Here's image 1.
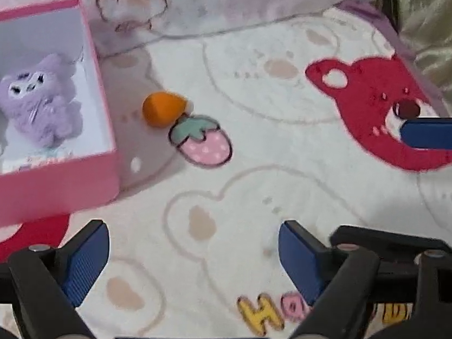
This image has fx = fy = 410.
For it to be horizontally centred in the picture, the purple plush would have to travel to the right.
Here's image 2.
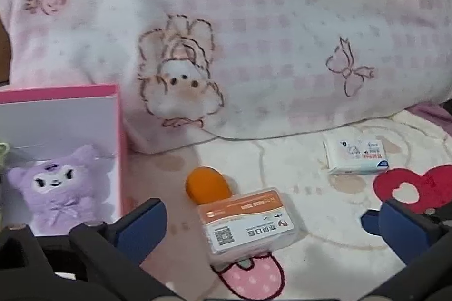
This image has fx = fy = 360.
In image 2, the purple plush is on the left.
